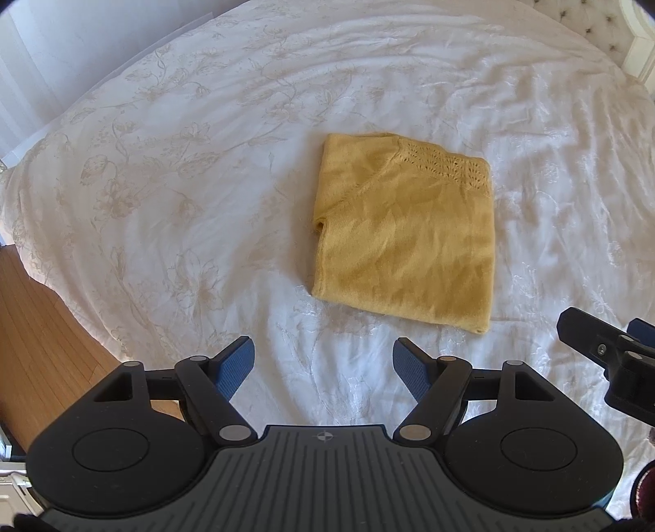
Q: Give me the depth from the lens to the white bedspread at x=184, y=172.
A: about 36.7 centimeters
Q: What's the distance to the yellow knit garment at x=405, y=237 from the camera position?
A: about 31.6 centimeters
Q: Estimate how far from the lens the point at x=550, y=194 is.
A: about 36.2 centimeters
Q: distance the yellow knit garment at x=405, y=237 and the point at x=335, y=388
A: about 17.0 centimeters
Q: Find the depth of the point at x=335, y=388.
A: about 27.4 centimeters
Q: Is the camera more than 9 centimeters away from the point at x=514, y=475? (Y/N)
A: N
